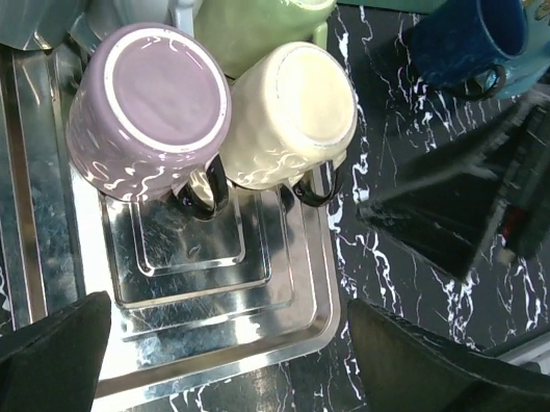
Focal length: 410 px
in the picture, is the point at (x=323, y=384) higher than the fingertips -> No
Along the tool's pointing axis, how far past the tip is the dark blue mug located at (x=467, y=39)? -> 34.7 cm
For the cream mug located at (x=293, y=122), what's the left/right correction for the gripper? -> Right: 3.8 cm
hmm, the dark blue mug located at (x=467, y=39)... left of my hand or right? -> Right
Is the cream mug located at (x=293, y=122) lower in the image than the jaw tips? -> No
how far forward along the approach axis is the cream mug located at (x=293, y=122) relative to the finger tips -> 15.3 cm
